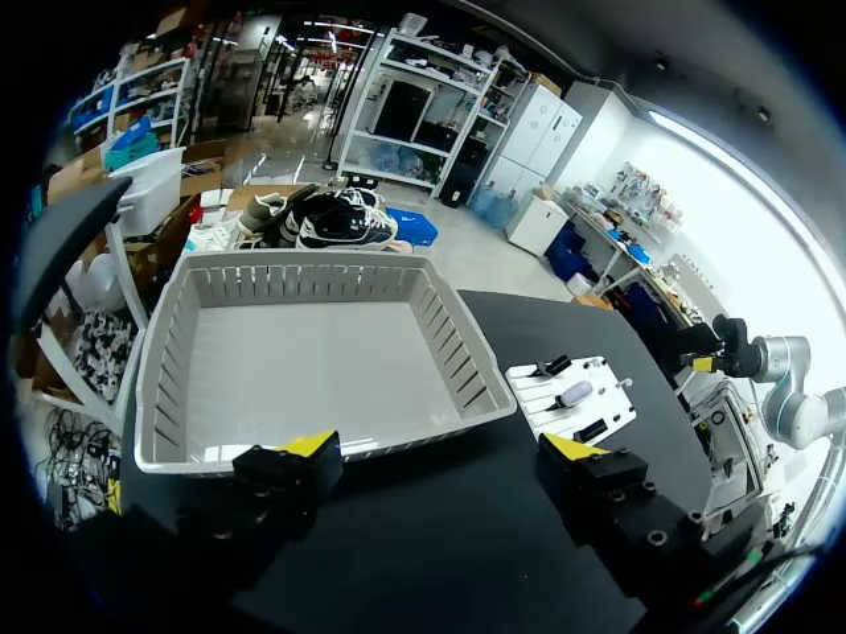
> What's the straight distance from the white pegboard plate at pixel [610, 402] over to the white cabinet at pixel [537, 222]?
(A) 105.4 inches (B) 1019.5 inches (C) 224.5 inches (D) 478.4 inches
A
